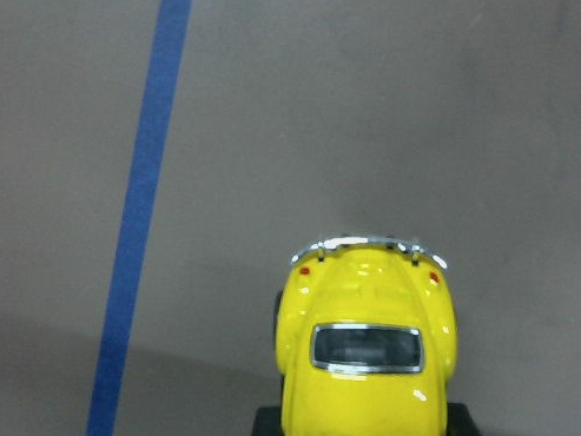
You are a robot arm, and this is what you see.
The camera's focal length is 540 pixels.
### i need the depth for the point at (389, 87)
Roughly 17.9 centimeters.

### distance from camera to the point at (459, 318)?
Roughly 18.7 centimeters.

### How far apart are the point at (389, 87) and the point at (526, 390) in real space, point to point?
Roughly 11.7 centimeters.

